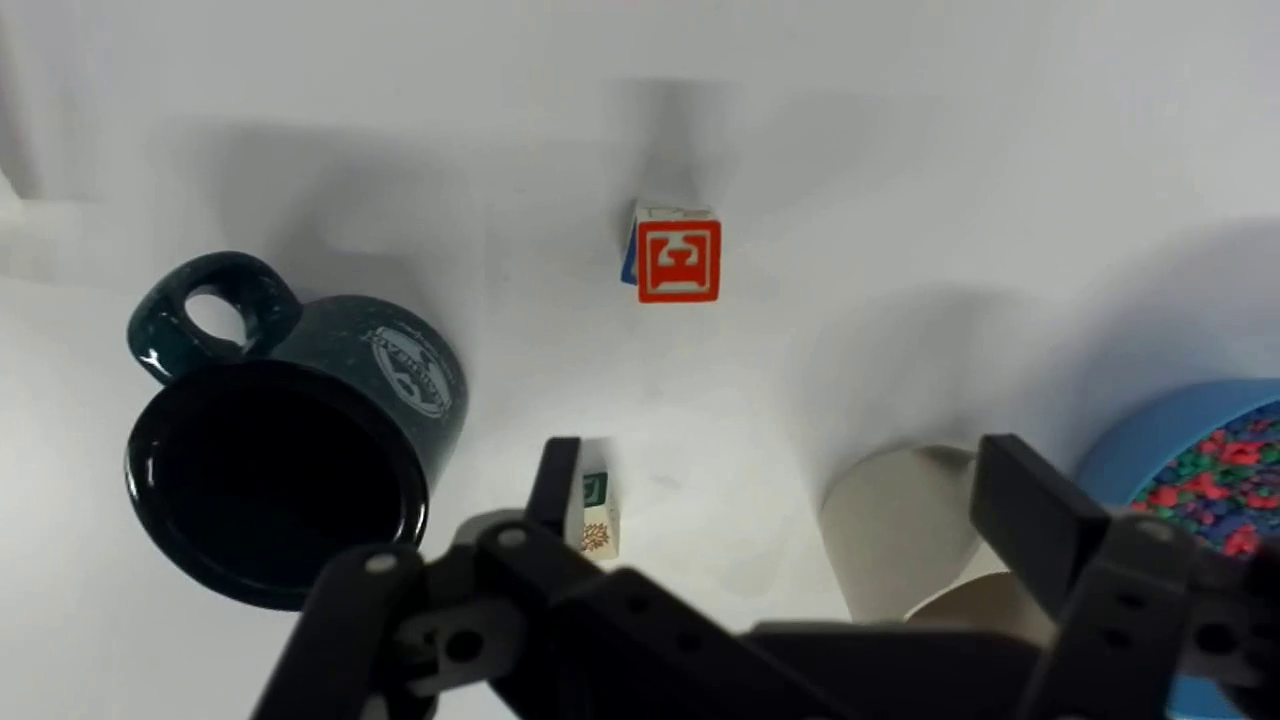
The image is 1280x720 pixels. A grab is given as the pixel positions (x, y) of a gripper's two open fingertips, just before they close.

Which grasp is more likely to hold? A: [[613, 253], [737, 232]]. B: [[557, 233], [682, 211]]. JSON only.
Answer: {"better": "A", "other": "finger_hits_object"}

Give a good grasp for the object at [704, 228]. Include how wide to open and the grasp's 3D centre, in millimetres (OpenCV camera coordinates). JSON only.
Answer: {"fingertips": [[611, 241], [738, 241]], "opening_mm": 50, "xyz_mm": [12, -49, 290]}

